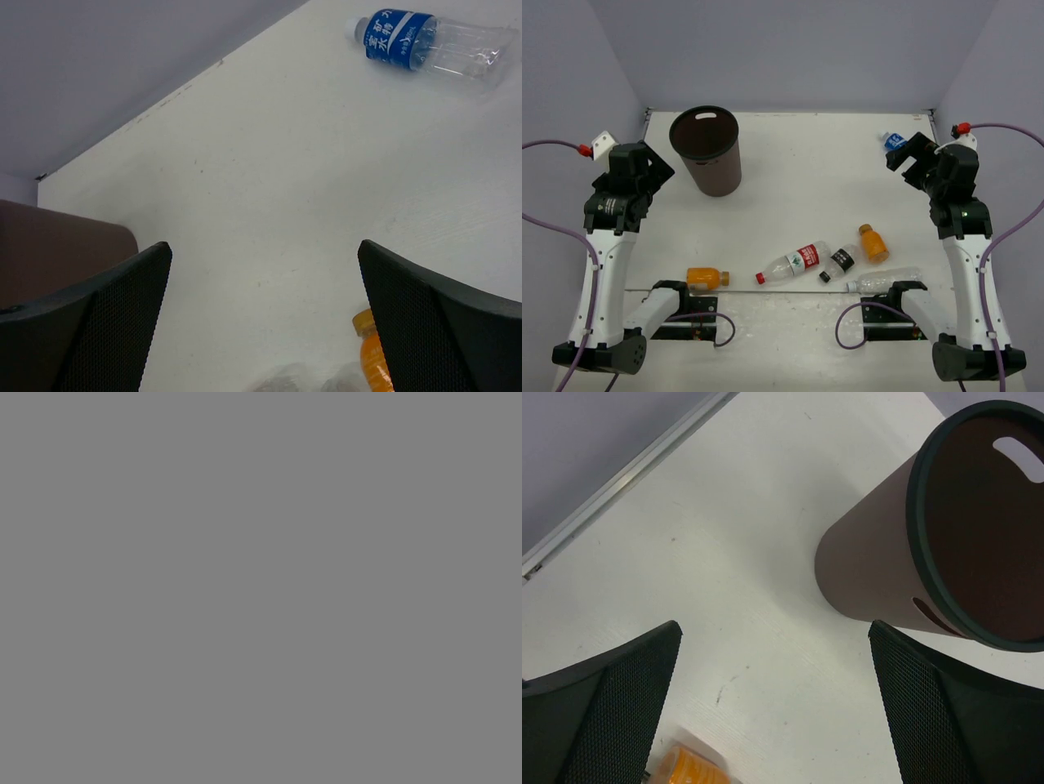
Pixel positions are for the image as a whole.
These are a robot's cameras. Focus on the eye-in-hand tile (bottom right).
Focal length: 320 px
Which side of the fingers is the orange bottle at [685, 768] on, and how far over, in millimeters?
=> 104 mm to the left.
